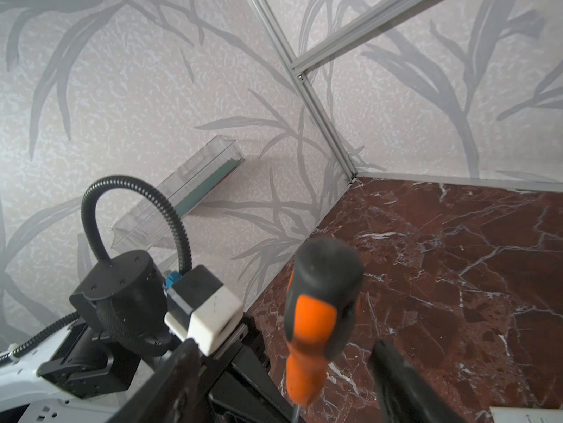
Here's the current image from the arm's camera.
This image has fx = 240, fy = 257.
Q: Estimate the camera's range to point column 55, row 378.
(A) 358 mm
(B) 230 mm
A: (B)
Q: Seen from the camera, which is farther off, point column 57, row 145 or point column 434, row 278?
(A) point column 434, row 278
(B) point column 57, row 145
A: (B)
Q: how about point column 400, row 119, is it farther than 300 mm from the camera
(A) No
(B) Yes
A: (B)
